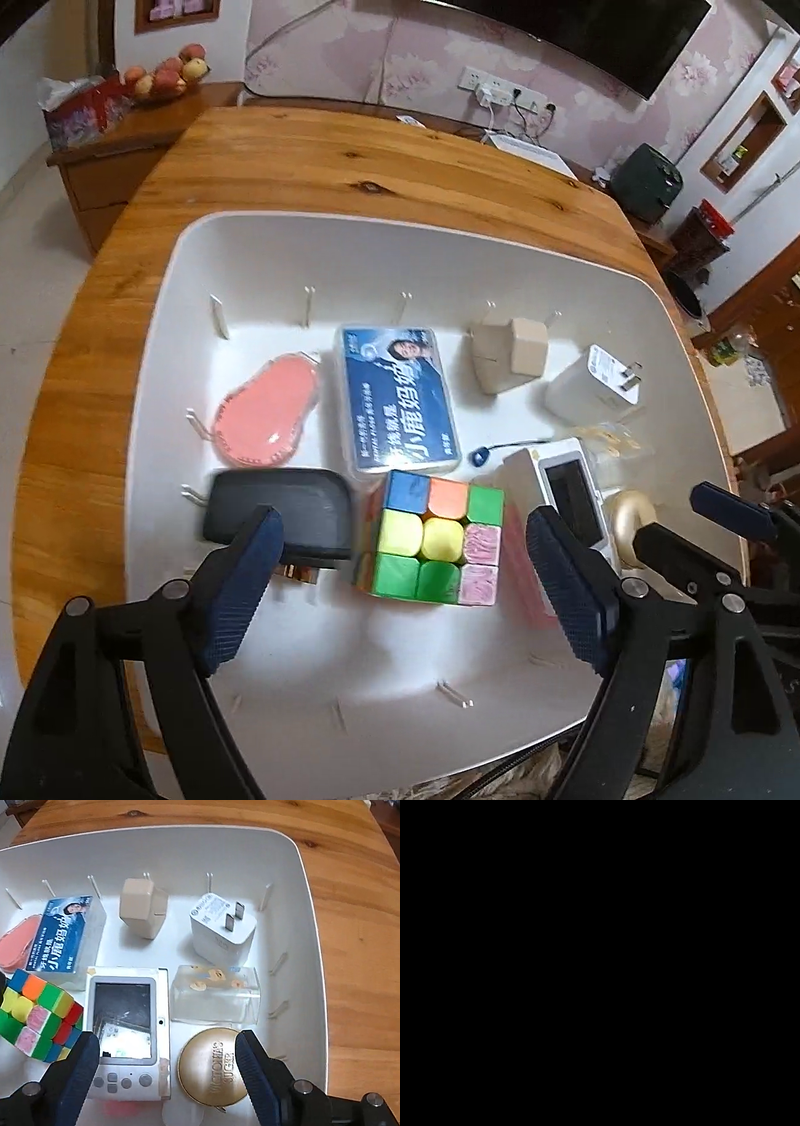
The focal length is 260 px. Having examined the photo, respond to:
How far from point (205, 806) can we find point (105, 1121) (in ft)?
1.33

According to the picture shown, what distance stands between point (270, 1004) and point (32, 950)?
20.7 centimetres

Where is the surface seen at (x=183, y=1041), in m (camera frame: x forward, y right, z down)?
(0.194, -0.012, 0.060)

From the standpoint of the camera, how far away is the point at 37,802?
78.3 cm

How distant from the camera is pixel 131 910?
190mm

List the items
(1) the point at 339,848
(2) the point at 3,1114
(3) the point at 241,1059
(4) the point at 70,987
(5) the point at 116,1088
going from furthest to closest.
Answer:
1. (1) the point at 339,848
2. (4) the point at 70,987
3. (5) the point at 116,1088
4. (3) the point at 241,1059
5. (2) the point at 3,1114

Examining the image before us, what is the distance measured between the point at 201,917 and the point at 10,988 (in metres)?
0.15

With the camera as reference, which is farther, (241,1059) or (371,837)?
(371,837)

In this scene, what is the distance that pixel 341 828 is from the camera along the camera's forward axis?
0.33 m

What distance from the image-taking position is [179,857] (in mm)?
225

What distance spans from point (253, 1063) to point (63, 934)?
182 mm

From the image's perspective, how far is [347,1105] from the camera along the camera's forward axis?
0.234 ft

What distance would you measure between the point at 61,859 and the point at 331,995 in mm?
284

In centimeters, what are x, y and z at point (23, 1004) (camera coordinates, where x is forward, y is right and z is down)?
(15.0, -12.2, 2.8)

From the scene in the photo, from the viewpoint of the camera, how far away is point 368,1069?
7.05 inches

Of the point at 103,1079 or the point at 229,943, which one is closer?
the point at 103,1079

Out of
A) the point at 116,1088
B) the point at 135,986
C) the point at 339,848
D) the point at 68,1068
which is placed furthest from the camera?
the point at 339,848

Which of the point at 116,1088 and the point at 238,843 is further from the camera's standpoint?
the point at 238,843

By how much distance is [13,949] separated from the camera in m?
0.21

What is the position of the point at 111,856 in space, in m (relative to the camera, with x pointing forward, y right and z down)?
(0.220, -0.080, -0.101)

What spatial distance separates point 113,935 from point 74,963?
5.9 centimetres

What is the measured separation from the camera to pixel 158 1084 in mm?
141

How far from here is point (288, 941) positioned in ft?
0.63
